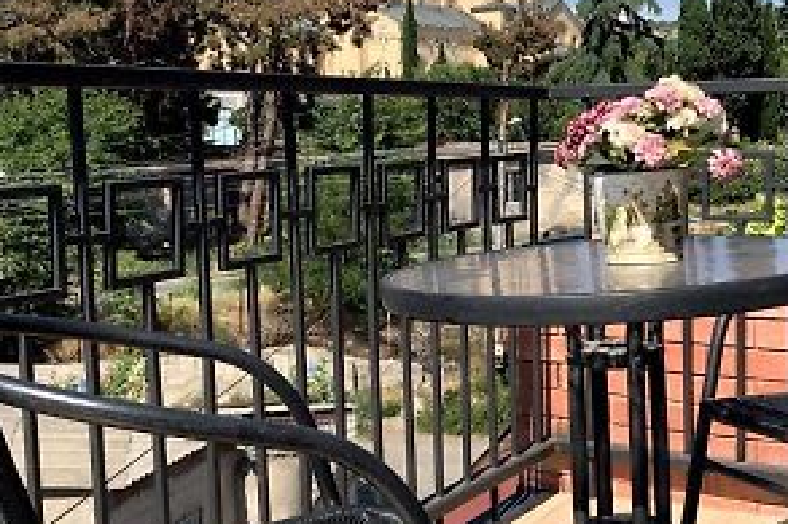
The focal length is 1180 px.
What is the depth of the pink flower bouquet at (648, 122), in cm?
171.7
